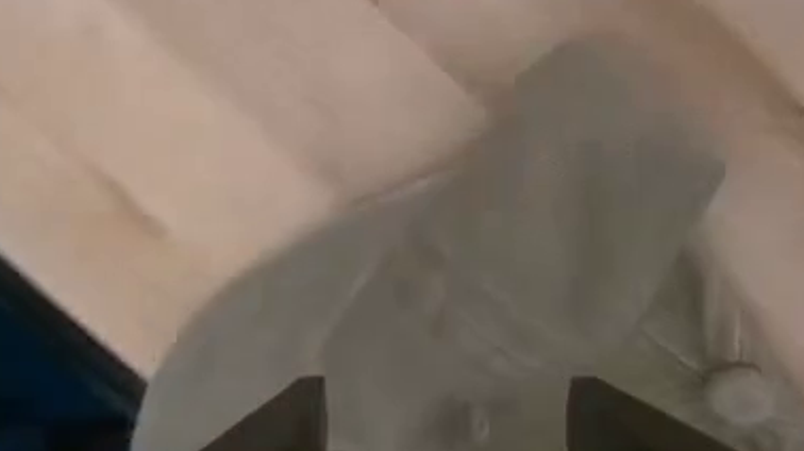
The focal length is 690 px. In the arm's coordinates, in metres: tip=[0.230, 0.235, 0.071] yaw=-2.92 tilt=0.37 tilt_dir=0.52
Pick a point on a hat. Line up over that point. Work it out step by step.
Hat: at (545, 222)
Spot straight below the gripper: (532, 244)
Offset right in the picture ≈ 0.002 m
Offset up in the picture ≈ 0.006 m
Picture right, in the arm's axes = (cos(yaw), sin(yaw)) = (cos(-2.92), sin(-2.92)) = (-0.976, -0.220)
Picture up, in the arm's axes = (-sin(yaw), cos(yaw)) = (0.220, -0.976)
Move = offset right × picture right + offset up × picture up = 0.002 × (-0.976, -0.220) + 0.006 × (0.220, -0.976) = (-0.001, -0.006) m
Target = tip + move = (0.230, 0.235) + (-0.001, -0.006) = (0.229, 0.229) m
Distance to move = √((-0.001)² + (-0.006)²) = 0.006 m
Lined up to begin with (within 0.02 m)? 0.006 < 0.02, so yes
